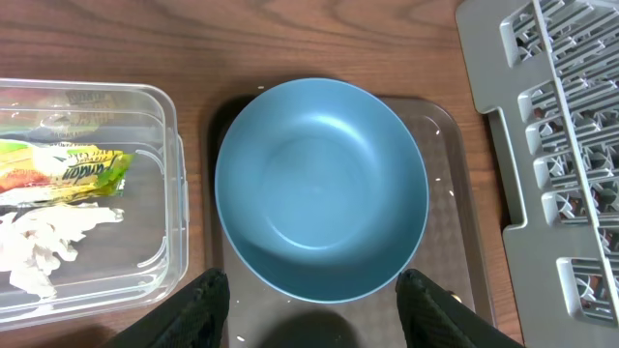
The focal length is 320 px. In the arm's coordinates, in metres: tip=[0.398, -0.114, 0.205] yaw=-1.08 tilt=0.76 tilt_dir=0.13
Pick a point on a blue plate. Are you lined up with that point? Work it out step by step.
Blue plate: at (321, 180)
Spot straight below the gripper: (242, 264)
Gap right in the picture ≈ 0.080 m
Gap up in the picture ≈ 0.084 m
Picture right, in the arm's axes = (cos(yaw), sin(yaw)) = (cos(-1.08), sin(-1.08)) = (0.471, -0.882)
Picture up, in the arm's axes = (-sin(yaw), cos(yaw)) = (0.882, 0.471)
Move = gap right · picture right + gap up · picture up = 0.080 · (0.471, -0.882) + 0.084 · (0.882, 0.471) = (0.112, -0.031) m
New position = tip + move = (0.398, -0.114) + (0.112, -0.031) = (0.510, -0.145) m
Length of the move = √(0.112² + (-0.031)²) = 0.116 m
Lined up (within 0.02 m)? 0.116 ≥ 0.02, so no
